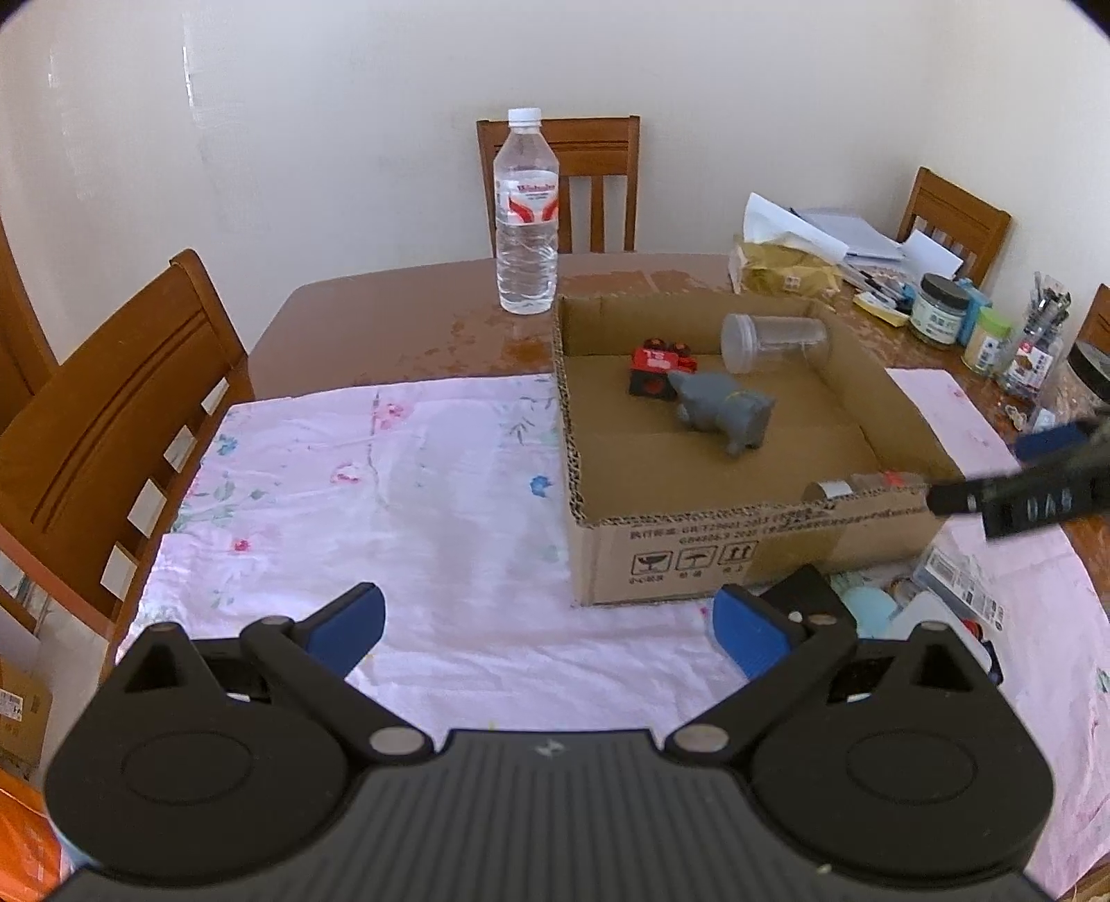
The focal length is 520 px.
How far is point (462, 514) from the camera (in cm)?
33.7
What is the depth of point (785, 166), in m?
1.15
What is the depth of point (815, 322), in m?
0.40
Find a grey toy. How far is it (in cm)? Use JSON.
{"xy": [711, 399], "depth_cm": 34.2}
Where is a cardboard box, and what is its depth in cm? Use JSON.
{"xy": [668, 518], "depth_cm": 23.3}
